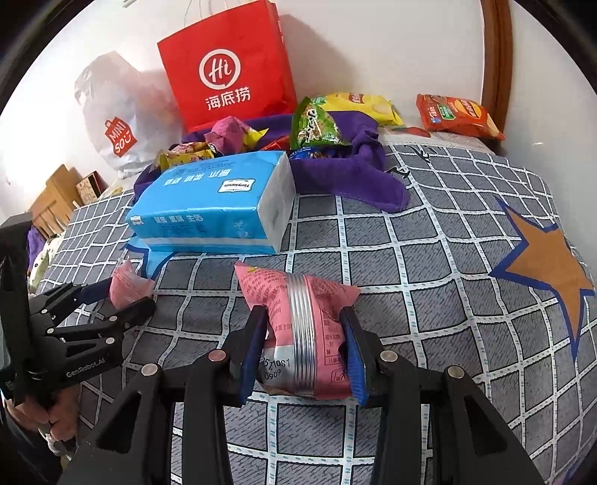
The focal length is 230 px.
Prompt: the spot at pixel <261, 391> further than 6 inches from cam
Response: No

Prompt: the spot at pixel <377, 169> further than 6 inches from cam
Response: Yes

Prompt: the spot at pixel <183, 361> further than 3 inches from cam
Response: Yes

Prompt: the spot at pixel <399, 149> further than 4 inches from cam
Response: Yes

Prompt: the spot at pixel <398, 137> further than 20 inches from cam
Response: No

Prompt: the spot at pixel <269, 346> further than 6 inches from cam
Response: No

